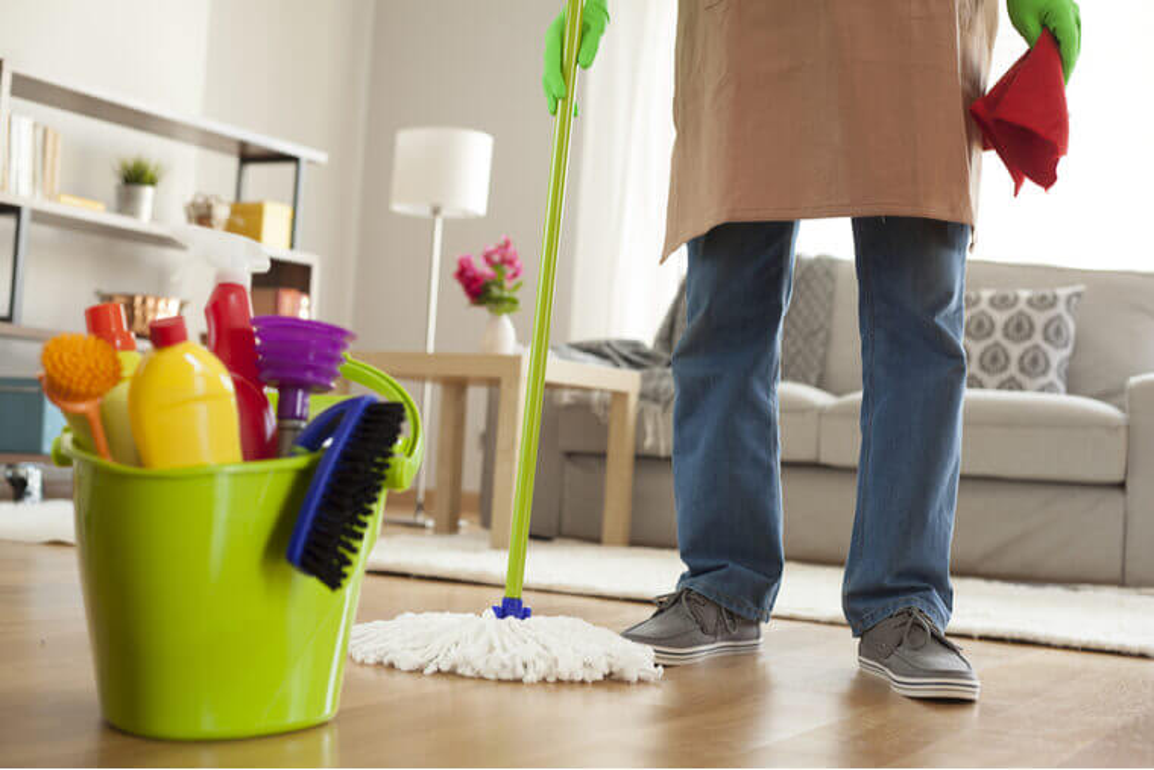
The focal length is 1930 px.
(1) Before I do anything, I need to know how wide the green plastic bucket is. Report lengths in meters. Round it.
Solution: 0.3
(2) Along whichever side is longest, how long is the sofa cushion near (1010, 436)? Report lengths in meters. Round it.
Solution: 0.7
(3) Which is the more faraway one, the green plastic bucket or the sofa cushion near (1010, 436)?
Solution: sofa cushion
